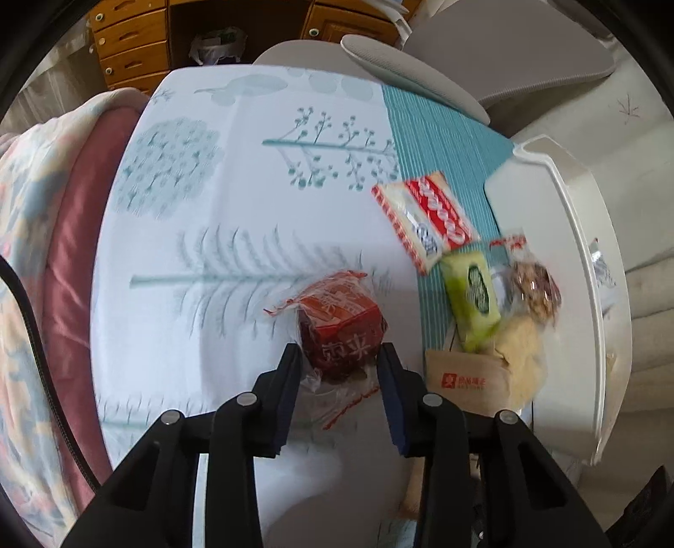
Comparing the spot at pixel (143, 268) with the spot at pixel (442, 125), the nearer to the camera is the spot at pixel (143, 268).
The spot at pixel (494, 330) is at a depth of 6.4 inches.
The 3D distance between the spot at pixel (442, 125) and the spot at pixel (143, 268) comes to 11.8 inches.
Looking at the spot at pixel (298, 309) and the spot at pixel (298, 210), the one further back is the spot at pixel (298, 210).
The camera depth at the spot at pixel (378, 161) is 7.2 inches.
Relative to the camera, the spot at pixel (427, 79) sits at a depth of 8.5 inches.
